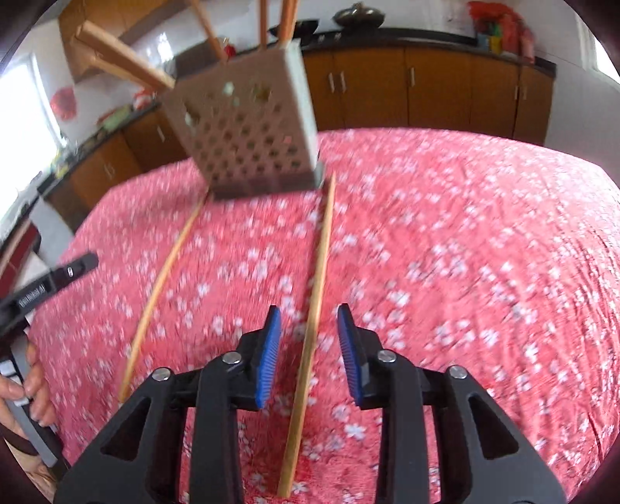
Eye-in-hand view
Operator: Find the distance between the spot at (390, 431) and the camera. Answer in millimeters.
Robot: Around 46 mm.
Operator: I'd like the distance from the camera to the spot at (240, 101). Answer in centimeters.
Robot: Close to 16.3 cm.
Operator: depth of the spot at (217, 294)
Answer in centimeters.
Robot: 17.1 cm.
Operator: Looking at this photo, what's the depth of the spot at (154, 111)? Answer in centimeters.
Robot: 109.8 cm or so.
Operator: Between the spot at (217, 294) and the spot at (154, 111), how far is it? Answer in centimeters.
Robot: It's about 161.0 cm.
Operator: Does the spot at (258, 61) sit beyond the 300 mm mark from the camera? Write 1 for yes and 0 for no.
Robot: 0
